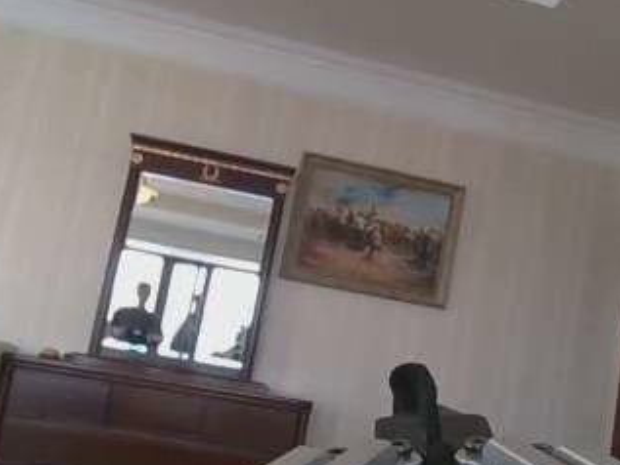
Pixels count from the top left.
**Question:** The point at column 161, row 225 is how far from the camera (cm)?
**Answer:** Around 349.5 cm.

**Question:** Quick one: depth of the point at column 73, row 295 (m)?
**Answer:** Approximately 3.434 m.

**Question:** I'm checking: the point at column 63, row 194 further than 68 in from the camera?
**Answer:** yes

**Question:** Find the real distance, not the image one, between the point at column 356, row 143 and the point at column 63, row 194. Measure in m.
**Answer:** Approximately 1.338 m.

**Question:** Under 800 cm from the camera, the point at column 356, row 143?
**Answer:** yes

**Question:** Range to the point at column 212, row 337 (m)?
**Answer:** Depth: 3.466 m.

